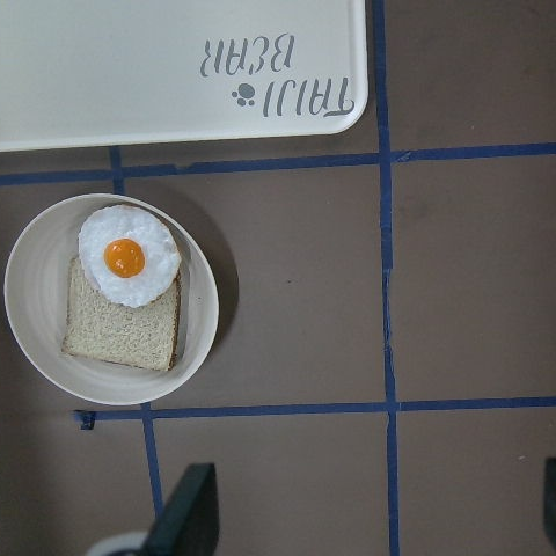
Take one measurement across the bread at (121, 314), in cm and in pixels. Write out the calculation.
Actual size: about 10.5 cm
Edge pixels: (68, 305), (178, 325)
Size in pixels = sqrt((178 - 68)^2 + (325 - 305)^2) = 112 px
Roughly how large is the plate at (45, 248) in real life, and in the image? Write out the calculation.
Actual size: about 19.9 cm
Edge pixels: (32, 220), (189, 377)
Size in pixels = sqrt((189 - 32)^2 + (377 - 220)^2) = 222 px
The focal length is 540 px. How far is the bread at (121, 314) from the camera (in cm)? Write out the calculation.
Distance = focal length * actual size / size in pixels = 540 * 10.5 / 112 = 50.6 cm
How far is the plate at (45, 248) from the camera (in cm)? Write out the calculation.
Distance = focal length * actual size / size in pixels = 540 * 19.9 / 222 = 48.4 cm
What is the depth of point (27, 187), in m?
0.500
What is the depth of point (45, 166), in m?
0.496
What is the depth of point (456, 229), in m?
0.491
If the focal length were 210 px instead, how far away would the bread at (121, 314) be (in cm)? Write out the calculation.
Distance = focal length * actual size / size in pixels = 210 * 10.5 / 112 = 19.7 cm
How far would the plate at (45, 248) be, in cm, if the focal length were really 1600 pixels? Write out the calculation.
Distance = focal length * actual size / size in pixels = 1600 * 19.9 / 222 = 143.4 cm
